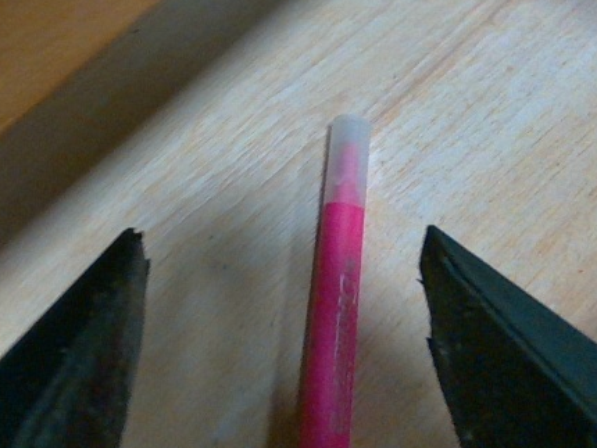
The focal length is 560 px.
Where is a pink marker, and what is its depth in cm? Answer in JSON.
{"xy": [328, 371], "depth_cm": 17.0}
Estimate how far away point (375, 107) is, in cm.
22.0
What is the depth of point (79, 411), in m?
0.075
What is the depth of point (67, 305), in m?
0.079
